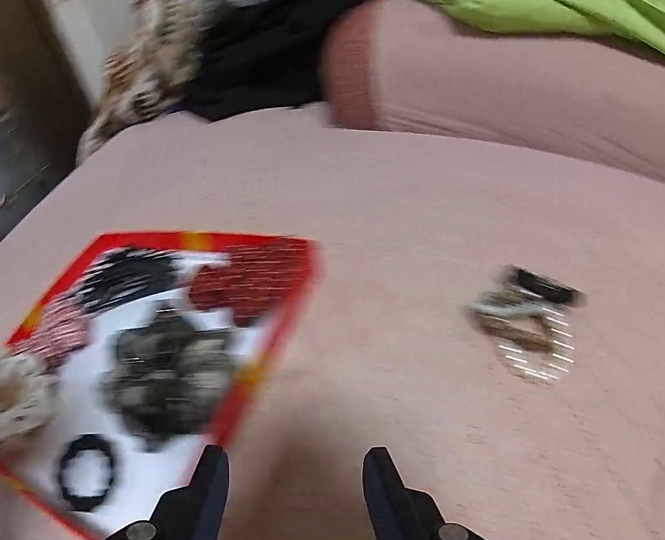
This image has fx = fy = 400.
Input: Determine whether the spot at column 598, row 461 is located at a distance greater than 43 centimetres from the camera.
Output: no
Input: depth from camera for the spot at column 393, row 111
I need it in cm.
Output: ~57.7 centimetres
Input: Camera-wise, the spot at column 623, row 243 or the spot at column 206, row 344, which is closer?
Output: the spot at column 206, row 344
Input: Measure the straight-line distance from the spot at column 537, row 442 to the spot at column 573, row 147. I need it in cm.
Output: ~45.9 centimetres
